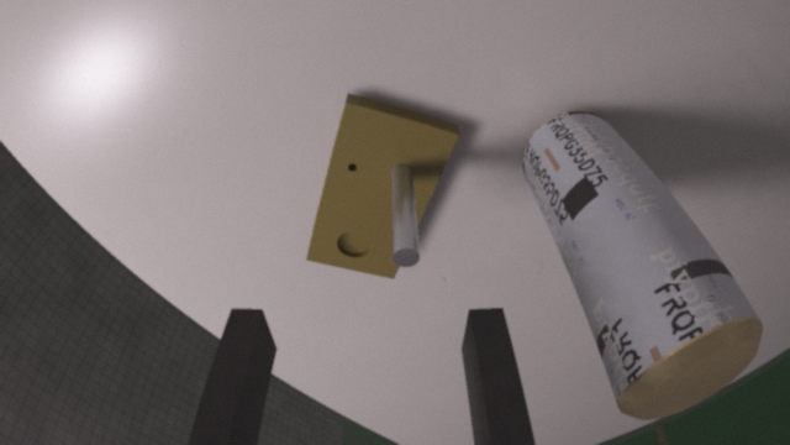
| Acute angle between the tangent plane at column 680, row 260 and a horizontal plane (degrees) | 90 |
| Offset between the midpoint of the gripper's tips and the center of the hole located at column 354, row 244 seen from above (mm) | 38 |
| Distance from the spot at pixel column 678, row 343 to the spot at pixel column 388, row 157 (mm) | 140 |
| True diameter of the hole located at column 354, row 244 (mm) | 19 |
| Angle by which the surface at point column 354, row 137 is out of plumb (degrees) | 90 |
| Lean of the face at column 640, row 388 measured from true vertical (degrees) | 44 |
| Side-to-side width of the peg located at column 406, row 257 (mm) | 10 |
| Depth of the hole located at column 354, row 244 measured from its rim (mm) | 4 |
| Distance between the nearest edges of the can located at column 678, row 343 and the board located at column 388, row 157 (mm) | 36 |
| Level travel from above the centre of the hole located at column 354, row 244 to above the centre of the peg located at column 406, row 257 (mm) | 53 |
